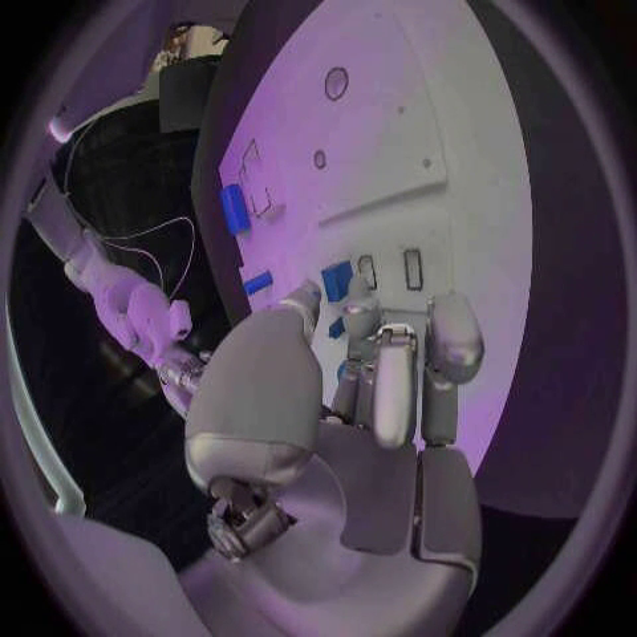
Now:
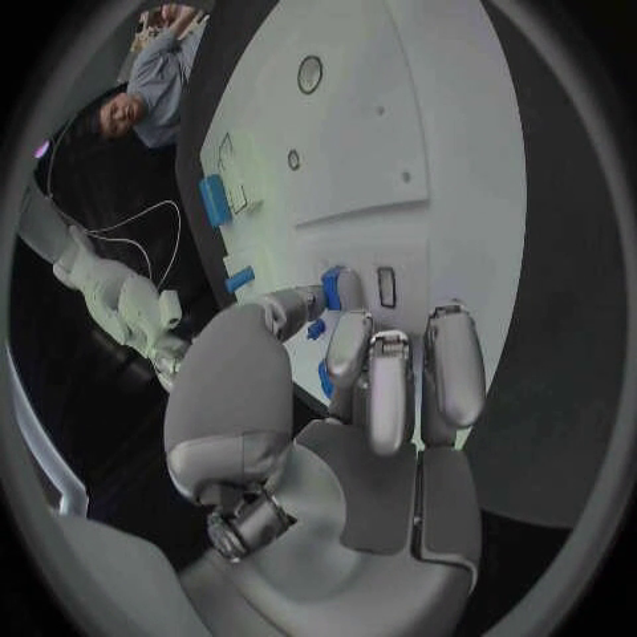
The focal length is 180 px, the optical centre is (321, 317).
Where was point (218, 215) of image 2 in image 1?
[237, 222]
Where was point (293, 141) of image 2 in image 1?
[320, 142]
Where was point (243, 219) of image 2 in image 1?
[263, 224]
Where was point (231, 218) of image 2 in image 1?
[250, 224]
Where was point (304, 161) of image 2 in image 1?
[329, 160]
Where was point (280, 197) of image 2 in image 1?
[304, 196]
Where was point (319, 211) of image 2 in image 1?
[344, 205]
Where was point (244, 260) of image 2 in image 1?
[262, 265]
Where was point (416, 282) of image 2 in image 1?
[440, 261]
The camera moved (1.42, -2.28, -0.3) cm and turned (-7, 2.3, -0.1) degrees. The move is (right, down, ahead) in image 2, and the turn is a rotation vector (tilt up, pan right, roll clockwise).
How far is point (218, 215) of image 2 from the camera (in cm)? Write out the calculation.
In image 1: (237, 222)
Lens distortion: too large to triangulate
Depth by eye ≈ 20.4 cm
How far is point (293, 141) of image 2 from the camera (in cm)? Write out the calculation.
In image 1: (320, 142)
Lens distortion: too large to triangulate
Depth by eye ≈ 10.6 cm
